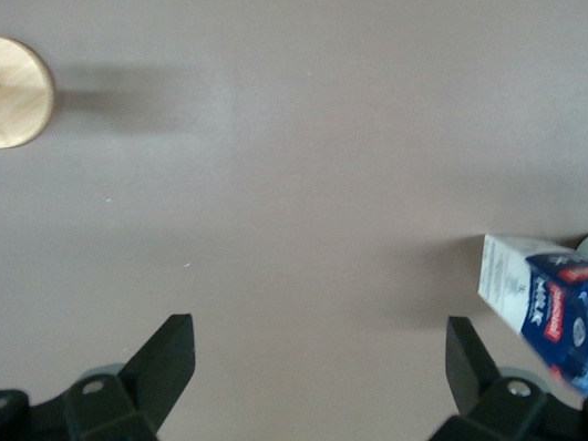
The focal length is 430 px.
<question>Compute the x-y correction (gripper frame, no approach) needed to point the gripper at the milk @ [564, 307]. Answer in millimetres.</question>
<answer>right 178 and down 50</answer>
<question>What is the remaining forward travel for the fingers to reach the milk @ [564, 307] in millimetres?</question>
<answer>161</answer>
